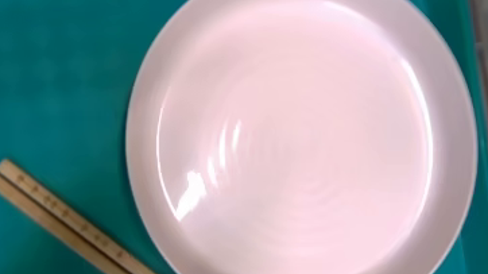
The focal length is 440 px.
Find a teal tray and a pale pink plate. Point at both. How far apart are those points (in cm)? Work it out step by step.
Teal tray: at (12, 38), depth: about 21.5 cm
Pale pink plate: at (302, 157), depth: about 23.6 cm
Difference across the image: about 15.7 cm
Depth difference = 23.6 - 21.5 = 2.1 cm
Distance = sqrt(difference across the image^2 + depth difference^2) = sqrt(15.7^2 + 2.1^2) = 15.8 cm
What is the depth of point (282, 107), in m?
0.234
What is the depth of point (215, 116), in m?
0.227
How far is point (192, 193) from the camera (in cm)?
22.3
